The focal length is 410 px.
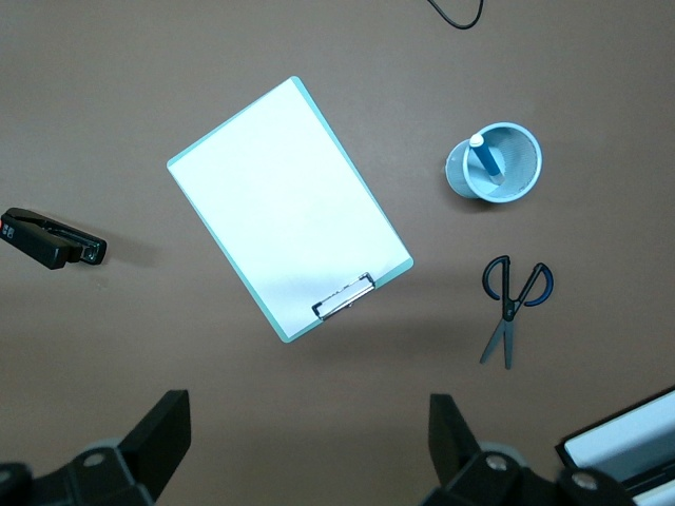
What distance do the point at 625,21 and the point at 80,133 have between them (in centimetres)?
75.4

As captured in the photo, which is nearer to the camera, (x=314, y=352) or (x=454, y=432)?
(x=454, y=432)

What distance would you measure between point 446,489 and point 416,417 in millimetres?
550

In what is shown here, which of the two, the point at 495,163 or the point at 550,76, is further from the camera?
the point at 550,76

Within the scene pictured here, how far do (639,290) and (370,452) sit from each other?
1.475ft

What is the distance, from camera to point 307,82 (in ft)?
1.818

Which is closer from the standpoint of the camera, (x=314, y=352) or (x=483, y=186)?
(x=483, y=186)

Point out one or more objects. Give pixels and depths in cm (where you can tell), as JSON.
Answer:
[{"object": "blue marker", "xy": [485, 160], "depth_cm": 48.6}, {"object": "light-blue mesh cup", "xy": [519, 178]}]

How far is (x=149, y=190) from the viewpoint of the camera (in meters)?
0.578

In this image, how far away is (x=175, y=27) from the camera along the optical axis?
55.2 cm

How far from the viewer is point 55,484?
0.101 metres

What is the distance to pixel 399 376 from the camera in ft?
1.946

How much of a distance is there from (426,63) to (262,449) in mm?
603

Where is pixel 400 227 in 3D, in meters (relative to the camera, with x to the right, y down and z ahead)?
(0.084, -0.039, 0.570)

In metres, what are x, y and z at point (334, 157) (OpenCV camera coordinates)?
(-0.007, -0.134, 0.562)

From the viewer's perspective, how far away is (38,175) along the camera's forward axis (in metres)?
0.582

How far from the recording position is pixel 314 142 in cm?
56.1

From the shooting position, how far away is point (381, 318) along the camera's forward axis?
0.585 meters
